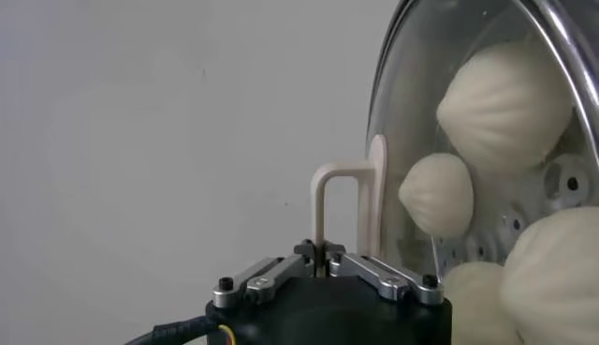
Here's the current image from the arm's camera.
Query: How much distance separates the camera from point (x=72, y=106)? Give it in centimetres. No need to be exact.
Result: Estimated at 50 cm.
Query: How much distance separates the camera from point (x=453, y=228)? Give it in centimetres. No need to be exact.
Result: Estimated at 27 cm.
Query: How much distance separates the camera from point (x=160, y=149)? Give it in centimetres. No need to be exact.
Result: Estimated at 52 cm.
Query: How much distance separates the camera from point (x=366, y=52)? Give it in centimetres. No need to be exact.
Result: Estimated at 51 cm.
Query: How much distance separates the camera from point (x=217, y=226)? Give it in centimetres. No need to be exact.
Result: Estimated at 55 cm.
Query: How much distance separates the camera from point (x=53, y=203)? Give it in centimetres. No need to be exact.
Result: Estimated at 52 cm.
